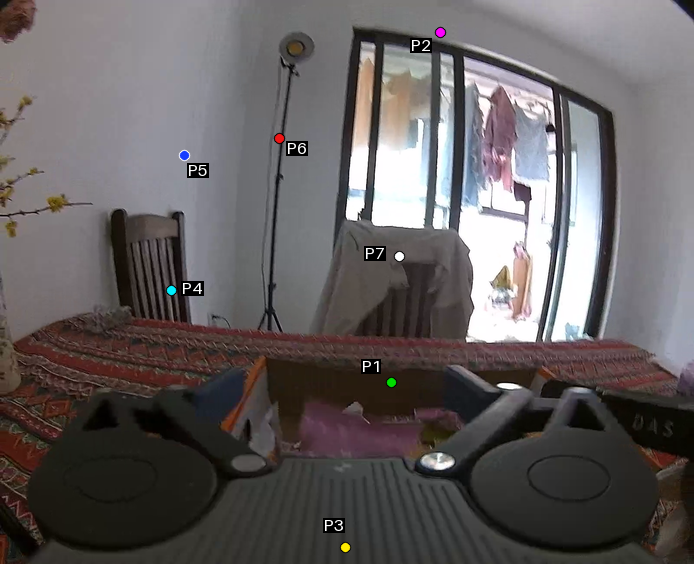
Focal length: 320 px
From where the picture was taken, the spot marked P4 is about 94.6 centimetres away.
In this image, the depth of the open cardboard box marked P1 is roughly 33.2 centimetres.
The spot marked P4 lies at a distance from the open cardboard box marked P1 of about 86.9 centimetres.
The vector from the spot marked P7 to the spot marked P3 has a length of 111.8 centimetres.
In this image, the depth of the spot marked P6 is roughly 153.5 centimetres.
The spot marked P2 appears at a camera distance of 162.2 centimetres.
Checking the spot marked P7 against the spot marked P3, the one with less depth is the spot marked P3.
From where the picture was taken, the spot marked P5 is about 100.1 centimetres away.
